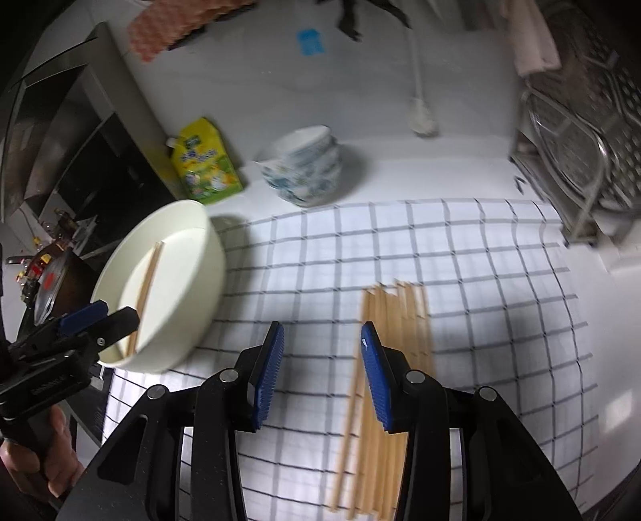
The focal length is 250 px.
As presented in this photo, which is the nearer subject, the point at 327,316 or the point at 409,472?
the point at 409,472

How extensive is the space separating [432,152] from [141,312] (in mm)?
562

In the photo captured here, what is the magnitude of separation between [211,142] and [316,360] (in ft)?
1.382

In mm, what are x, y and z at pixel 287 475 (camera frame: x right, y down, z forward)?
(-34, 194, 175)

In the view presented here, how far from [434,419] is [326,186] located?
0.317 meters

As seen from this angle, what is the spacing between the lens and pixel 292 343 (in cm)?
25.5

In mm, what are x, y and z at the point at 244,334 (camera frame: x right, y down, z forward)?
(-92, 72, 276)

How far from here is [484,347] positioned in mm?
197

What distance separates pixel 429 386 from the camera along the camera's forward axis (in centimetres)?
7.0

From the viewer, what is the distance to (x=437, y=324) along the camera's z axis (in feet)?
0.742

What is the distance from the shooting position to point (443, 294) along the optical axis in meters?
0.241

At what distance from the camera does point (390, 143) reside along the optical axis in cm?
37.3

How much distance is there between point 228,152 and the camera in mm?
416

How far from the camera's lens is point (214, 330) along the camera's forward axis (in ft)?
0.947

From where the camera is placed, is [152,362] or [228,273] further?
[228,273]

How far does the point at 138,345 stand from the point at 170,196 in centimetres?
29.9

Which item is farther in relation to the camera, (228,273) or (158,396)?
(228,273)

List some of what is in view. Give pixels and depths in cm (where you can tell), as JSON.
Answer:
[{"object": "lidded pot", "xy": [48, 289]}, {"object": "cloth", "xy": [481, 261], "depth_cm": 24.7}]
